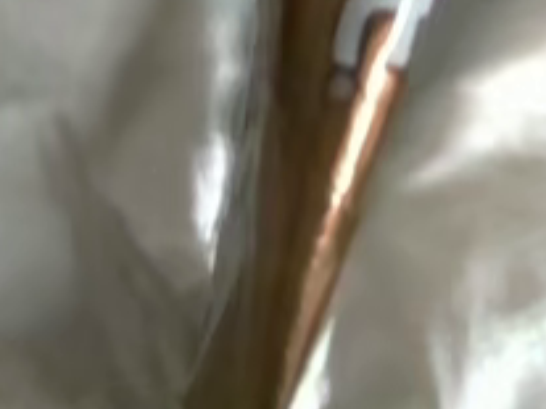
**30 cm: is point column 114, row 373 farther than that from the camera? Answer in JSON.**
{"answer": false}

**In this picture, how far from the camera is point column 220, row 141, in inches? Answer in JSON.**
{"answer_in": 5.0}

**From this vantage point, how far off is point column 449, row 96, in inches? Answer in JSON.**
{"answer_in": 5.1}

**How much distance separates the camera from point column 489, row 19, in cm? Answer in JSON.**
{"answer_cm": 12.9}

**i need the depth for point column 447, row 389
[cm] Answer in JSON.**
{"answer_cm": 13.4}

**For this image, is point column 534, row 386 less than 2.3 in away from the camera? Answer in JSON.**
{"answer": false}

